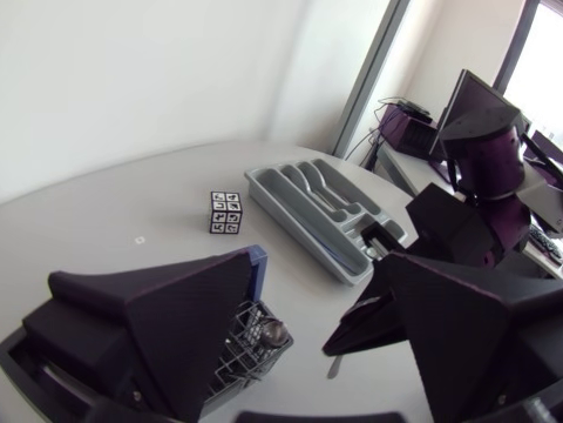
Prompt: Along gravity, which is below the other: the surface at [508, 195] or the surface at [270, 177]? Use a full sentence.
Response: Of the surface at [508, 195] and the surface at [270, 177], the surface at [270, 177] is lower.

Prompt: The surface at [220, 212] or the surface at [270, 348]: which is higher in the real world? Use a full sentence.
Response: Of the surface at [220, 212] and the surface at [270, 348], the surface at [270, 348] is higher.

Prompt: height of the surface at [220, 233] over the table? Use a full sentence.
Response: Measured up from the table, the surface at [220, 233] is at 0.0 cm.

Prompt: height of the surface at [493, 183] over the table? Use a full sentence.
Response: Measured up from the table, the surface at [493, 183] is at 35.2 cm.

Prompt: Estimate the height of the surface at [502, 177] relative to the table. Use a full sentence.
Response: The surface at [502, 177] is 35.9 cm above the table.

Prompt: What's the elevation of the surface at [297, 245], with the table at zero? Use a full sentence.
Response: The surface at [297, 245] is 0.0 cm above the table.

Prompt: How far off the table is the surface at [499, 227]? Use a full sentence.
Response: The surface at [499, 227] is 32.7 cm above the table.

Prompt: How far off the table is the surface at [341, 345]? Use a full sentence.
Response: The surface at [341, 345] is 21.8 cm above the table.

